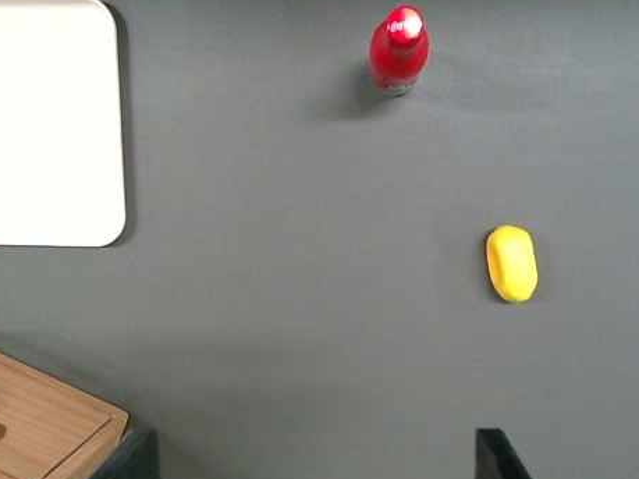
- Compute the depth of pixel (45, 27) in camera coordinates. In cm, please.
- ~58.8 centimetres.
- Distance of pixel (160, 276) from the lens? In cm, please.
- ~61.1 centimetres.
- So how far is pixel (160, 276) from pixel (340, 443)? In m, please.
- ~0.282 metres.
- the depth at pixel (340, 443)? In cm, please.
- ~61.7 centimetres.
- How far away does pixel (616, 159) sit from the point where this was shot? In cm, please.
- ~55.9 centimetres.
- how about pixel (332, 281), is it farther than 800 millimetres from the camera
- No.
